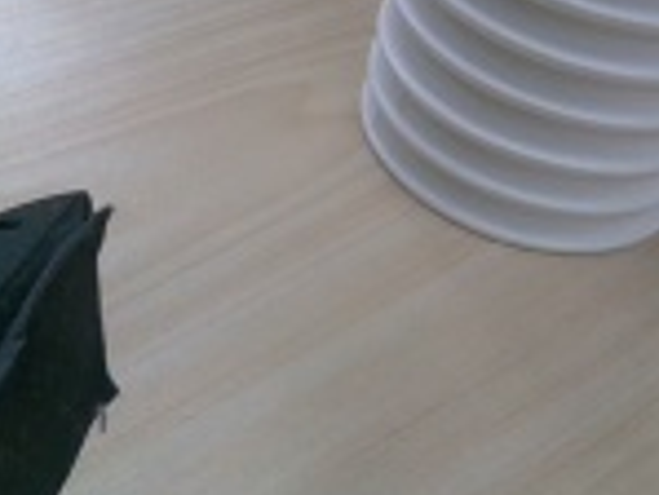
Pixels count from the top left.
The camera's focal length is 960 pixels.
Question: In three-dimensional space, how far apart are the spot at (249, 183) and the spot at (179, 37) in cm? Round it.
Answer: They're about 6 centimeters apart.

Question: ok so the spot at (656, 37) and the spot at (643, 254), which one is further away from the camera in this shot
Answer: The spot at (643, 254) is further away.

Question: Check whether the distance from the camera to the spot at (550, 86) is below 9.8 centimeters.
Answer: No.

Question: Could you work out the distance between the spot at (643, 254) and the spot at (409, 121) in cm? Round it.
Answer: 7 centimeters

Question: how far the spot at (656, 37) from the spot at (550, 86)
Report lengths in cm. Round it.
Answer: About 2 centimeters apart.

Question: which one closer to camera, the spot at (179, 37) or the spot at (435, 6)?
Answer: I'd say the spot at (435, 6).

